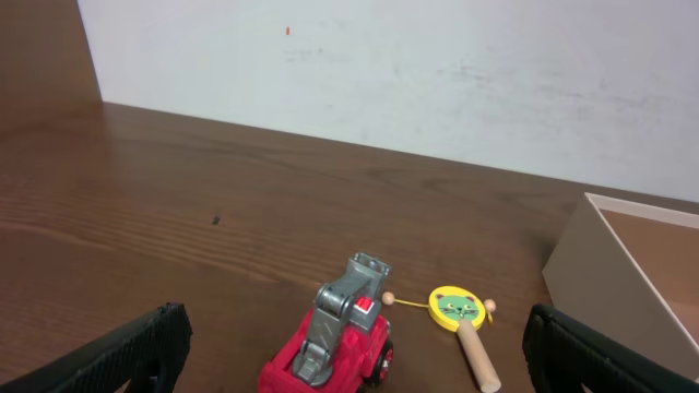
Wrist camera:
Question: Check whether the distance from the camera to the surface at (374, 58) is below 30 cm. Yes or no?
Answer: No.

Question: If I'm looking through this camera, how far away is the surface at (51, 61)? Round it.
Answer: 56 cm.

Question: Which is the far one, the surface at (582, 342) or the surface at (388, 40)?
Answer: The surface at (388, 40).

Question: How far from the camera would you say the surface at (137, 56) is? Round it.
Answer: 61 cm.

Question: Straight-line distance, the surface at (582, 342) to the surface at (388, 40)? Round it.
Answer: 53 cm.

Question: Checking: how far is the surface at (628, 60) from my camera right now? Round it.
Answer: 49 cm.

